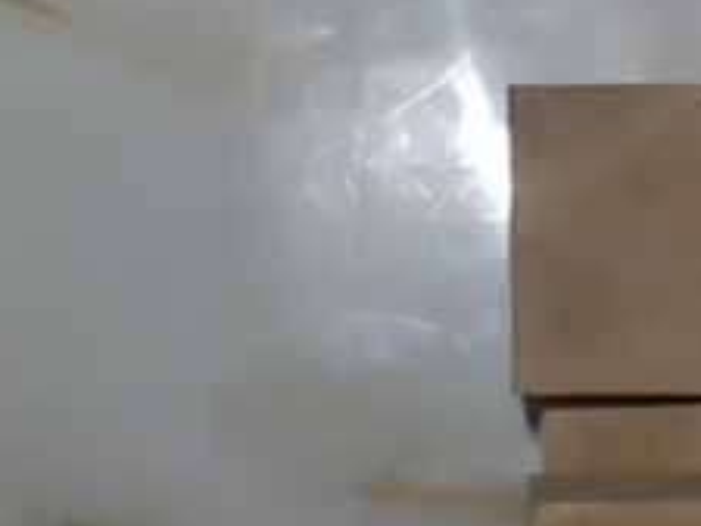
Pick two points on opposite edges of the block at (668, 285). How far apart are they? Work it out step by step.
True size ~ 5.8 cm
Endpoints: (668, 85), (668, 396)
Size in the image = 396 - 85 = 311 px
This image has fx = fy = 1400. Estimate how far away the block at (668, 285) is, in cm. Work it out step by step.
Distance from the camera = focal length * true size / size in the image = 1400 * 5.8 / 311 = 26.1 cm
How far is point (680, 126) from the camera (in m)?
0.260
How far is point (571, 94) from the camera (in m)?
0.261
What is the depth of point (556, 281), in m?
0.259
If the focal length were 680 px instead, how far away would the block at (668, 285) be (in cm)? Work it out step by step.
Distance from the camera = focal length * true size / size in the image = 680 * 5.8 / 311 = 12.7 cm
